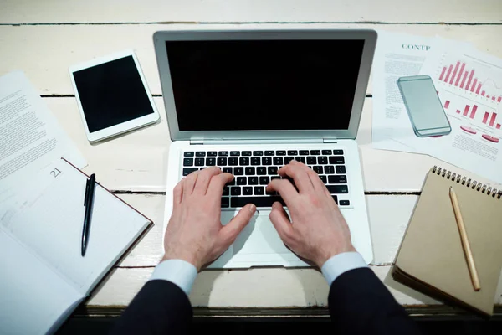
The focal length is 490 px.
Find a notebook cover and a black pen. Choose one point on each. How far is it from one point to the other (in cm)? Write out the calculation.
Notebook cover: pixel (444, 243), depth ≈ 69.2 cm
Black pen: pixel (88, 210), depth ≈ 72.7 cm
Gap in the image plane ≈ 52.2 cm
Depth gap = 72.7 − 69.2 = 3.5 cm
Straight-line distance = √(gap in the image plane² + depth gap²) = √(52.2² + 3.5²) = 52.3 cm
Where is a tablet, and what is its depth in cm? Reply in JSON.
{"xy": [112, 95], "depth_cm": 82.2}
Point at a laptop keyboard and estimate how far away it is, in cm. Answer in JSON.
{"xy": [266, 171], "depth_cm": 75.2}
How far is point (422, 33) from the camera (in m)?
0.900
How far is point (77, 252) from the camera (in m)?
0.703
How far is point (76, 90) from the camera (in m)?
0.837
